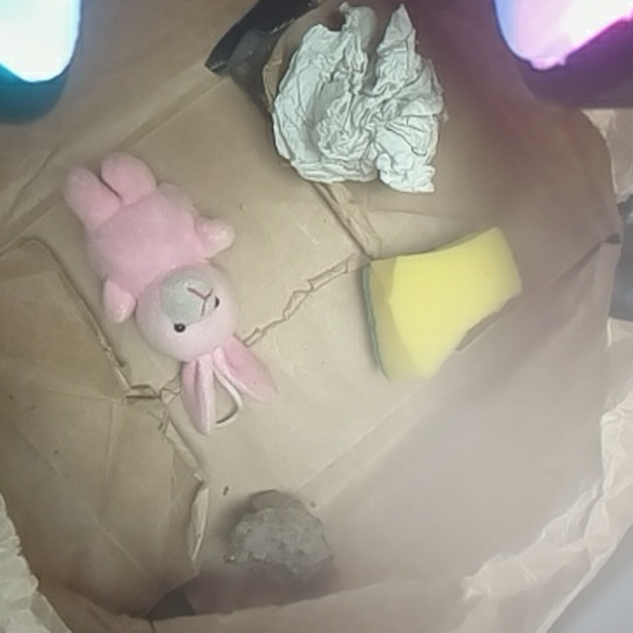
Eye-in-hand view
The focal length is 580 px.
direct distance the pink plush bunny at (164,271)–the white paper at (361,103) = 3.6 inches.
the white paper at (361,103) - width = 2.3 inches.
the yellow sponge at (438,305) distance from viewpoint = 8.2 inches.
